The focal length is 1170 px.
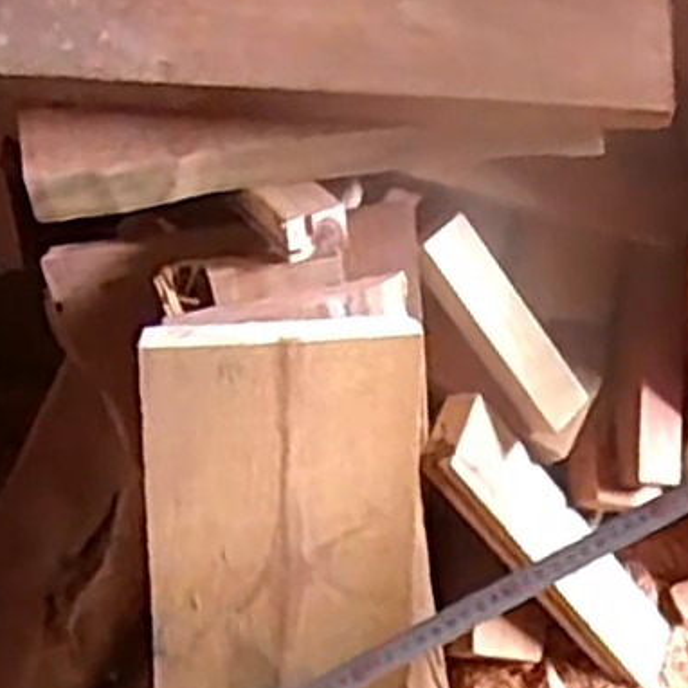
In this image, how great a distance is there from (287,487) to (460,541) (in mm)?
230

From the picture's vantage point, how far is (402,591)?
97.3 centimetres

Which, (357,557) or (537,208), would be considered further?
(537,208)

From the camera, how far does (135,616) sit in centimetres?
117.5

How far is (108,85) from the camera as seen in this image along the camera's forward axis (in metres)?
0.910

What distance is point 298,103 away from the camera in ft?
3.005

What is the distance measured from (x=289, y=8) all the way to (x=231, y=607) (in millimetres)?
469

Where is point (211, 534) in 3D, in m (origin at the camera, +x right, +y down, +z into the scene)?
(-0.097, 0.142, 0.924)

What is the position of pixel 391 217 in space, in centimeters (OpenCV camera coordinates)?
(4.3, -11.3, 103.7)

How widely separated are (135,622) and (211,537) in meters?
0.300

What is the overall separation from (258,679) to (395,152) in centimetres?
43.8

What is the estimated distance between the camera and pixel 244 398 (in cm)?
89.1

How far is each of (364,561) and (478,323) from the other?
0.833 feet

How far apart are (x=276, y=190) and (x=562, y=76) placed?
0.815ft

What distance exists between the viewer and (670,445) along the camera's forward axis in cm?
117.3

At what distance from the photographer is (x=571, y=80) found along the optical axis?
0.908 metres

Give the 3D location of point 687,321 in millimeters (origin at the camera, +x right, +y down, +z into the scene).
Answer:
(351, -22, 1170)

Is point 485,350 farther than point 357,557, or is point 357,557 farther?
point 485,350

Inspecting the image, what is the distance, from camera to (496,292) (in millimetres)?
1093

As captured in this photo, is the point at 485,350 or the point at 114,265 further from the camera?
the point at 485,350

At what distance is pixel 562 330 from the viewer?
1.152m
